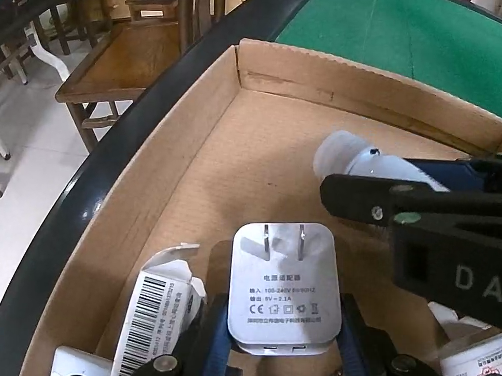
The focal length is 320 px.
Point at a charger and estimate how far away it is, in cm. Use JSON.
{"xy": [284, 297], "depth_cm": 10.5}
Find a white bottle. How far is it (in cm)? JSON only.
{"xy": [342, 155], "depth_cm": 14.2}
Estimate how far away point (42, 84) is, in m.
1.453
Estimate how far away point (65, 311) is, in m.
0.101
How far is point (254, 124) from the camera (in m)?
0.199
